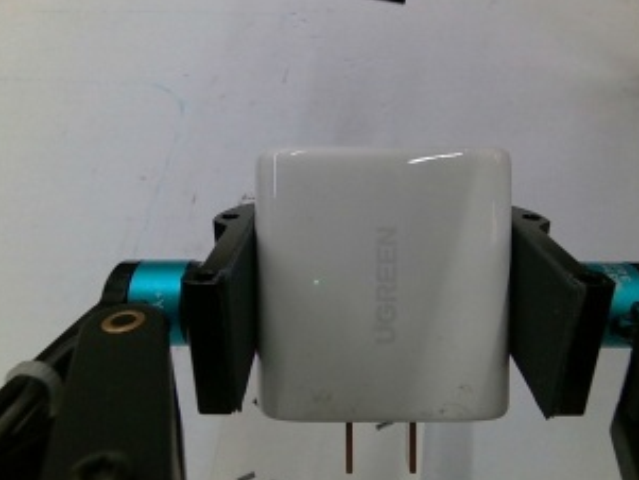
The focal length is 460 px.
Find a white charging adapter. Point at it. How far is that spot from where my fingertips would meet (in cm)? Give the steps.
Where the fingertips would meet: pixel (374, 264), depth ≈ 11.4 cm
White charging adapter: pixel (383, 221), depth ≈ 7.5 cm
Forward = object depth − fingertip depth = 7.5 − 11.4 = -3.9 cm
Right of the fingertips ≈ -0.2 cm
Down from the fingertips ≈ -0.9 cm
Total distance = √(forward² + right² + down²) = √((-3.9)² + (-0.2)² + (-0.9)²) = 4.0 cm
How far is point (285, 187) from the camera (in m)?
0.08
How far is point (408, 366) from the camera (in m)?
0.08
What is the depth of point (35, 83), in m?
0.33
